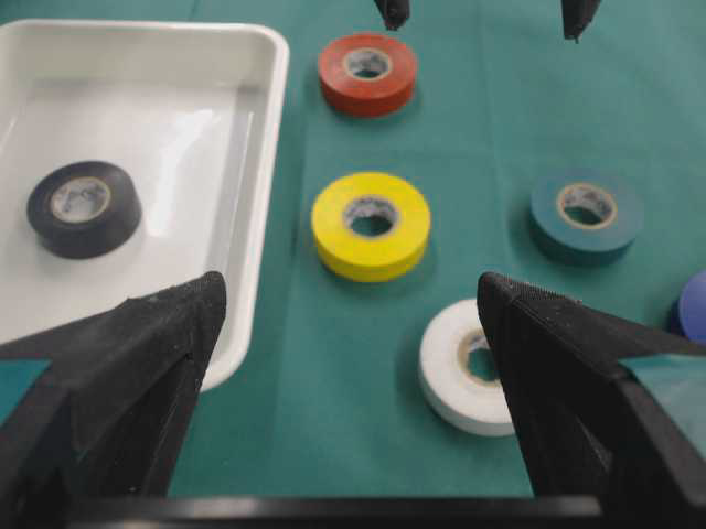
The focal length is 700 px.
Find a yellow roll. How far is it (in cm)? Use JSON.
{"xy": [361, 258], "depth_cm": 42.6}
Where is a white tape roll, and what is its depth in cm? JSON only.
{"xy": [471, 402], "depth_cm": 37.0}
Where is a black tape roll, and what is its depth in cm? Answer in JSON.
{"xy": [84, 212], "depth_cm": 45.7}
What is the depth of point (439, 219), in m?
0.468
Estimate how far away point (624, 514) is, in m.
0.097
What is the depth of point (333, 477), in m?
0.368
